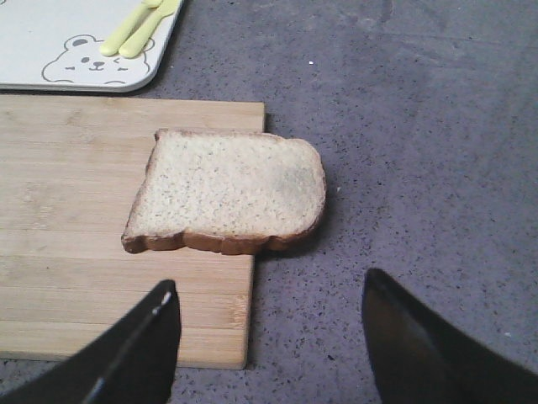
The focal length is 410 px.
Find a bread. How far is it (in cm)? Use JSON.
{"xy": [230, 193], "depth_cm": 30.3}
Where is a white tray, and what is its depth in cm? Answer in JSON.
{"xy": [51, 38], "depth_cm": 48.7}
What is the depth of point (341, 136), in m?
0.386
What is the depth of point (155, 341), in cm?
9.0
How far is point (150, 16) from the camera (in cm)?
50.9
